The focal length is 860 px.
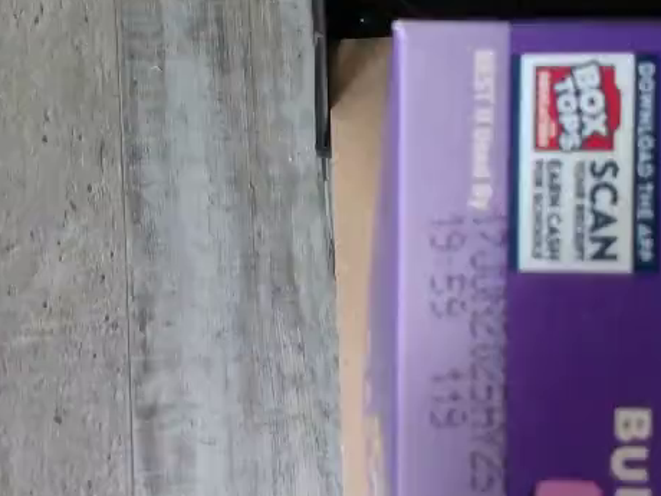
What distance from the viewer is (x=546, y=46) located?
9.8 centimetres

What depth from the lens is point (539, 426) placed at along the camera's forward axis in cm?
9.7

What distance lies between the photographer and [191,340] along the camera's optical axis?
371 millimetres

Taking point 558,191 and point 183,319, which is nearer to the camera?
point 558,191

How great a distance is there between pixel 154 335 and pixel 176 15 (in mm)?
139

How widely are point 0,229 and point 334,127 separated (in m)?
0.162

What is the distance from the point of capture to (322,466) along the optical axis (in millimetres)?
371

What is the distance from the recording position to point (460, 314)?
0.098 metres

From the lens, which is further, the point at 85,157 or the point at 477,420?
the point at 85,157

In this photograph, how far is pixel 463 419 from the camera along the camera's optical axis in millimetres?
98

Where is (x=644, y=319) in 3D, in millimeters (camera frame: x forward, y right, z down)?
(97, 35, 8)

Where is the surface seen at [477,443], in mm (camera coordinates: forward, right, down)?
(98, 17, 22)

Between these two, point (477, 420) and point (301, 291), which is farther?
point (301, 291)

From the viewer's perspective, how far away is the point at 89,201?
1.222 ft

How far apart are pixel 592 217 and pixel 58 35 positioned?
1.070ft

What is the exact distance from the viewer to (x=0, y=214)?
37.2 centimetres

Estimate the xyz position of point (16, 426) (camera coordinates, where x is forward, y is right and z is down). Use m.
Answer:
(0.369, -0.133, 0.075)

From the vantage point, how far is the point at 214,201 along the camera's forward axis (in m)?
0.374

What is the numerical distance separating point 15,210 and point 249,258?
0.103 m

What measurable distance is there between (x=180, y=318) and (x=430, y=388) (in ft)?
0.930

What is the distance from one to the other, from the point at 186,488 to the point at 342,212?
14.8 centimetres
